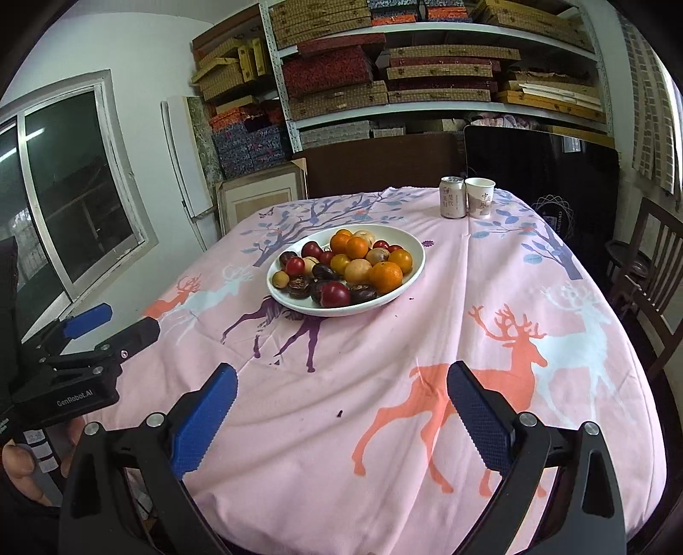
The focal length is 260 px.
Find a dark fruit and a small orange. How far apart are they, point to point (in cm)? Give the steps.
Dark fruit: at (335, 295), depth ≈ 33.5 cm
Small orange: at (385, 276), depth ≈ 35.1 cm
Gap across the image ≈ 7.1 cm
Depth gap = 35.1 - 33.5 = 1.6 cm
Total distance = √(gap across the image² + depth gap²) = √(7.1² + 1.6²) = 7.3 cm
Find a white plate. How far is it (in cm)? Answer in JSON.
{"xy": [395, 235], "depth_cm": 46.9}
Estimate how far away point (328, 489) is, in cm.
16.9
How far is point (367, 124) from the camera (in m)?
1.21
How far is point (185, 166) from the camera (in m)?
1.29
